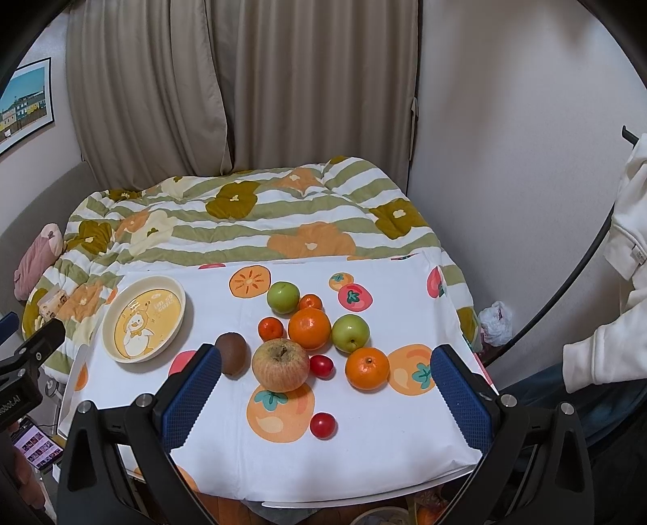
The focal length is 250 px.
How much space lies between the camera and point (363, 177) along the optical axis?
1.07 meters

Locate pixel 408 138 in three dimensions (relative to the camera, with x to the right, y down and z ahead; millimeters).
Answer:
(490, -799, 1219)

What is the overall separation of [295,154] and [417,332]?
4.169 feet

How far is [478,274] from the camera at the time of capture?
0.86 meters

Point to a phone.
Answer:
(34, 446)

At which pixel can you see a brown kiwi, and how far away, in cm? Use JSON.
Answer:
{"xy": [231, 353], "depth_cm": 31.6}

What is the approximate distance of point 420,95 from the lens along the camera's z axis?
1.02m

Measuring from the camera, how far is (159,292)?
422 mm

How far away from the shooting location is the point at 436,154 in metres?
1.04

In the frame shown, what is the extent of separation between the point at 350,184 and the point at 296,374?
3.257 feet

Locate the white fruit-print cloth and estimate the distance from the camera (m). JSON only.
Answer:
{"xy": [364, 428], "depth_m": 0.273}

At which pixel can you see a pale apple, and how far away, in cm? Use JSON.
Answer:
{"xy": [280, 374], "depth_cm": 27.1}

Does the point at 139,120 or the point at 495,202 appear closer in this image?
the point at 495,202

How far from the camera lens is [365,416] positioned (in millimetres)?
285

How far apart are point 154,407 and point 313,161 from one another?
148.0 centimetres

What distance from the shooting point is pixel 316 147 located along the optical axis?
1297mm

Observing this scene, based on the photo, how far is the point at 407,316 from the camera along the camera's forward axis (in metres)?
0.40

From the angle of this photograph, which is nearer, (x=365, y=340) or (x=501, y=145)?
(x=365, y=340)

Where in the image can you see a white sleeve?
(615, 323)

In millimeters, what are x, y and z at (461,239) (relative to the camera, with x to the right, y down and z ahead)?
(606, -160, 963)

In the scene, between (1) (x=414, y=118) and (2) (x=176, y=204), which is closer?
(2) (x=176, y=204)

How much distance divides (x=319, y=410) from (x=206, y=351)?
9.67 inches
